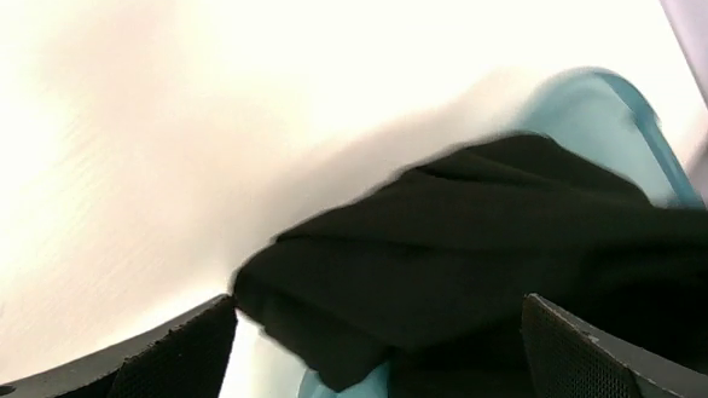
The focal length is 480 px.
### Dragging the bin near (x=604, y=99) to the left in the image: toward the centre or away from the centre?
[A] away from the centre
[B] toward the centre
B

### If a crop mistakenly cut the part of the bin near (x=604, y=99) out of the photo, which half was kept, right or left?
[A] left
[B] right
A

